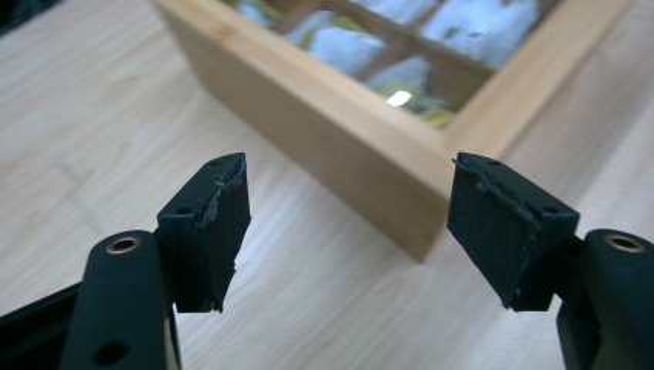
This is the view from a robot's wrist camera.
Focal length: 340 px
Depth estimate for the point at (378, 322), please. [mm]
187 mm from the camera.
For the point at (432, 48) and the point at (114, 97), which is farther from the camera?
I'd go with the point at (114, 97).
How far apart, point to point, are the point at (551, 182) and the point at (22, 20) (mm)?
Estimated: 2164 mm.
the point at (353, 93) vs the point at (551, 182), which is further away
It's the point at (551, 182).
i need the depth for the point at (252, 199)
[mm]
The depth is 232 mm.
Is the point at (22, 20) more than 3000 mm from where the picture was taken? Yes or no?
no
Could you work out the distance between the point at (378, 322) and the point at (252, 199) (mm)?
It's about 114 mm.
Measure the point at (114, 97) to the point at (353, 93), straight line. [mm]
They're about 249 mm apart.
